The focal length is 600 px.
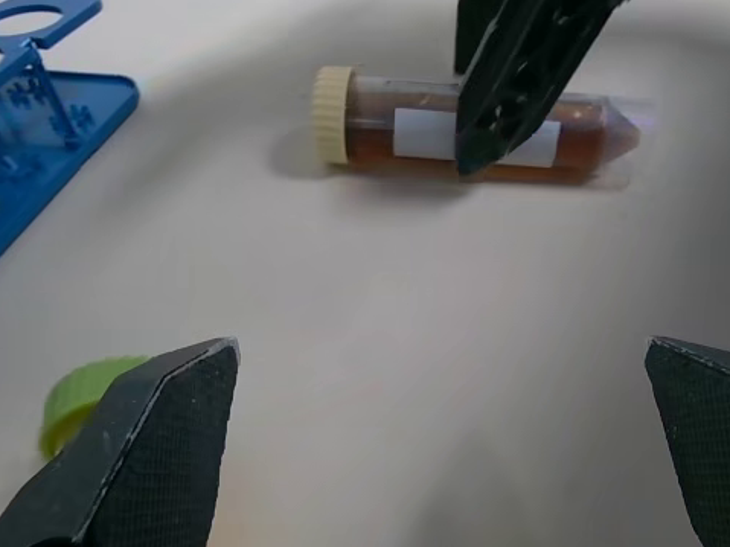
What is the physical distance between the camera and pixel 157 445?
71 mm

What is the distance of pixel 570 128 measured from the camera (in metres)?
0.215

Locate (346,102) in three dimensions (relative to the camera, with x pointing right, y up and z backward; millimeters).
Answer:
(-6, 62, -226)

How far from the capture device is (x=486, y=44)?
18.4 centimetres

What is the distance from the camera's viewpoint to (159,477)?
7.0 cm

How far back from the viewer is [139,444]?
6.6cm

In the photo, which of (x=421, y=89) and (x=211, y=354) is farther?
(x=421, y=89)

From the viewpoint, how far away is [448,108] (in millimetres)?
220

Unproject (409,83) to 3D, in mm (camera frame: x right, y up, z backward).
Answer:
(17, 71, -231)

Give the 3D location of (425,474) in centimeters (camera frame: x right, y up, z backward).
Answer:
(1.4, -4.7, -13.9)

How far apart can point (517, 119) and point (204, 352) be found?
13.3 cm

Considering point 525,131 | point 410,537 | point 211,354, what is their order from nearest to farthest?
point 211,354
point 410,537
point 525,131

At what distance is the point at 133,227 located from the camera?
0.219 metres

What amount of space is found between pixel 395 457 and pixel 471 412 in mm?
23

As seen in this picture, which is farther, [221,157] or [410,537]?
[221,157]

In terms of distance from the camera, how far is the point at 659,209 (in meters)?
0.206

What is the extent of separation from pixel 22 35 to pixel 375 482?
22.0 cm

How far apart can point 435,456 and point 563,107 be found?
0.139 meters

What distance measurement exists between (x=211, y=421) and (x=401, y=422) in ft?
0.232

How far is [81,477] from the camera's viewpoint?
0.061m

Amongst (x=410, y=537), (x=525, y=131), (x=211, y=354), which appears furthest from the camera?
(x=525, y=131)

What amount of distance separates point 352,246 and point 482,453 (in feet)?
0.284

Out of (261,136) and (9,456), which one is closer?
(9,456)
